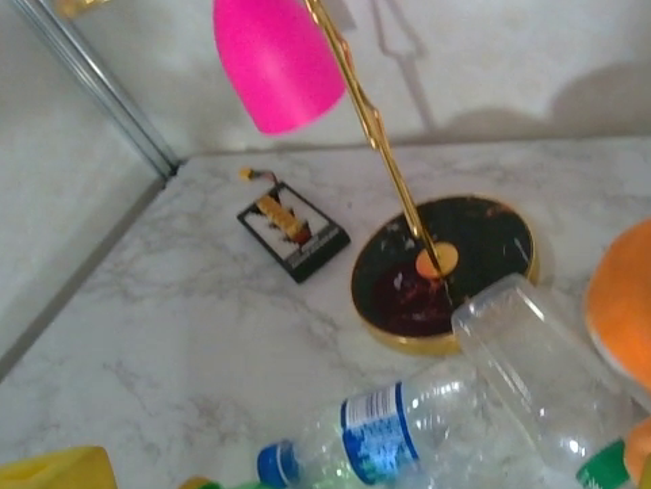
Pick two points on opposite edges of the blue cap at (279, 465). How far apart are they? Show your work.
Physical size ~ 2.6 cm
Opposite edges: (257, 472), (295, 461)
Size in the image = sqrt((295 - 257)**2 + (472 - 461)**2) = 40 px
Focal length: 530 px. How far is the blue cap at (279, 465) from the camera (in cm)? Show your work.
Depth = focal length * physical size / size in the image = 530 * 2.6 / 40 = 34.5 cm
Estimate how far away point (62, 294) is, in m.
0.70
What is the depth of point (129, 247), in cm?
67.6
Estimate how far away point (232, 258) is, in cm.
57.5
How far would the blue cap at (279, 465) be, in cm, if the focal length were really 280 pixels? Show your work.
Depth = focal length * physical size / size in the image = 280 * 2.6 / 40 = 18.2 cm
